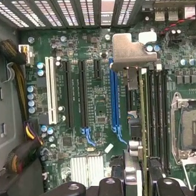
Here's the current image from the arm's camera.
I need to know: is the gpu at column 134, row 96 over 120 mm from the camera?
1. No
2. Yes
2
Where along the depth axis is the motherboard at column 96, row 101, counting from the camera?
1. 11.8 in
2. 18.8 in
1
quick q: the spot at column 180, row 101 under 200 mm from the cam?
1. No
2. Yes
1
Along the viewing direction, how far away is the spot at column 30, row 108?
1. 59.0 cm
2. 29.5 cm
2
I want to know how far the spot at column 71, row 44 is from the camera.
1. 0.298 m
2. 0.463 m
1
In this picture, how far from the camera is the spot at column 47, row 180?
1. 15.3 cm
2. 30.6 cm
2
